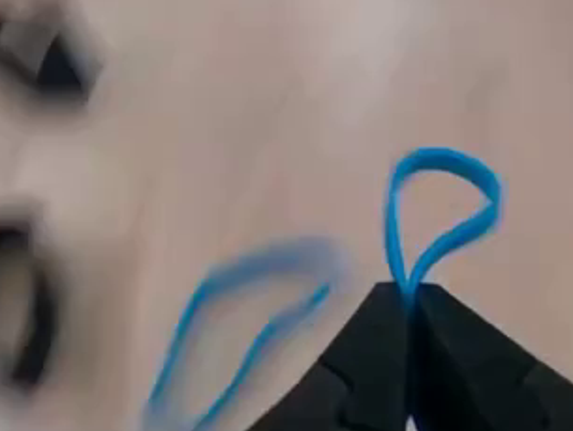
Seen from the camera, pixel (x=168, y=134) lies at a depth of 23.9 cm.
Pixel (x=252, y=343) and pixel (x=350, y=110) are 10.5 cm apart.
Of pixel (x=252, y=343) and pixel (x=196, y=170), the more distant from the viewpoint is pixel (x=196, y=170).
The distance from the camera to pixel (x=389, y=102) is 25.1 cm.
